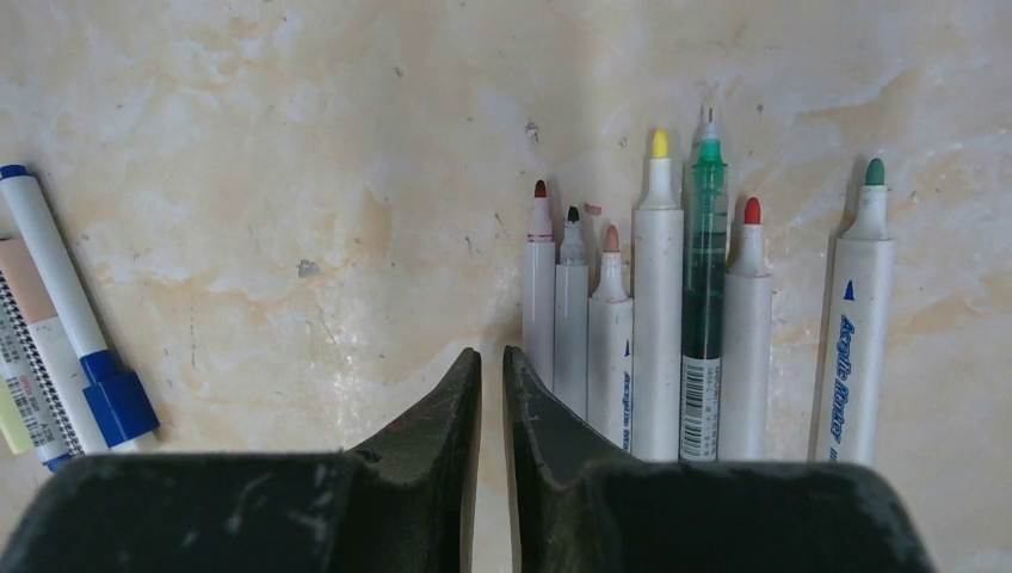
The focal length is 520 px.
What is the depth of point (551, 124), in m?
0.146
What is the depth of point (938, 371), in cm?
13.6
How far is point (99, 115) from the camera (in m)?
0.176
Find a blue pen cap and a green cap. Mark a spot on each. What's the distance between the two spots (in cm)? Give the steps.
Blue pen cap: pixel (113, 394), depth ≈ 18.0 cm
Green cap: pixel (876, 167), depth ≈ 12.6 cm
Offset in the image plane ≈ 24.0 cm
Depth offset = 18.0 - 12.6 = 5.4 cm
Total distance = sqrt(offset in the image plane^2 + depth offset^2) = sqrt(24.0^2 + 5.4^2) = 24.6 cm
